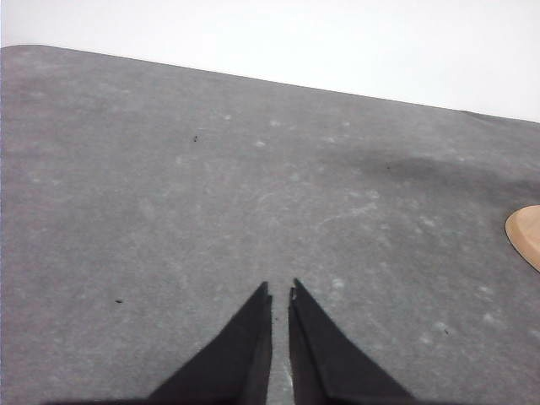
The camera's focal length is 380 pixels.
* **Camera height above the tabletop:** 20.3cm
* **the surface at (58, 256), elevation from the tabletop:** 0.0cm
